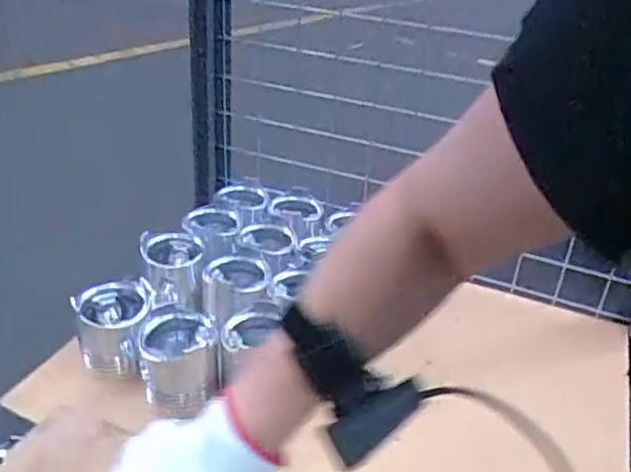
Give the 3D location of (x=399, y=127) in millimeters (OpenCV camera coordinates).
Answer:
(127, -164, 961)

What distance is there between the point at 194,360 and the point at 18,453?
195 mm

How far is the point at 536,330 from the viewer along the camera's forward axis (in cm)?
85.6

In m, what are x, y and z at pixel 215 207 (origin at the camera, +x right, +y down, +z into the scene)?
(-0.147, -0.042, 0.937)

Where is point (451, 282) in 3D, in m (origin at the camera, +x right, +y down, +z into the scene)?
(0.087, 0.029, 0.406)

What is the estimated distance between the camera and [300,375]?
1.290 ft

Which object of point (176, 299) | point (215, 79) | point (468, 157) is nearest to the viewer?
point (468, 157)

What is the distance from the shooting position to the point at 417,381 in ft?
1.337

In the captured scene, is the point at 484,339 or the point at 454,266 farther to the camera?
the point at 484,339

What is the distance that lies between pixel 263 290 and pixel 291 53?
383 mm

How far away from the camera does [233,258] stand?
83.5cm

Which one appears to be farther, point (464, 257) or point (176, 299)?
point (176, 299)

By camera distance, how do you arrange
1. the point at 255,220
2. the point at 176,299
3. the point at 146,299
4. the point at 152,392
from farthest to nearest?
the point at 255,220
the point at 176,299
the point at 146,299
the point at 152,392

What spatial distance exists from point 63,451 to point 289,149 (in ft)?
1.773

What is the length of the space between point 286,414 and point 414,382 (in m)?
0.084

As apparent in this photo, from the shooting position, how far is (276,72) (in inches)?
38.12

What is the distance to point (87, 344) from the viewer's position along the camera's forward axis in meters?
0.721

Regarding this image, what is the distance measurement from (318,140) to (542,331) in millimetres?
425

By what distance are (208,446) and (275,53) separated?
0.692 meters

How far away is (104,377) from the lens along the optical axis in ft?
2.361

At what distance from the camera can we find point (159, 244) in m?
0.850

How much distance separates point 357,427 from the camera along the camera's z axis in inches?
15.96

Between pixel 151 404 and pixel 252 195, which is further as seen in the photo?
pixel 252 195
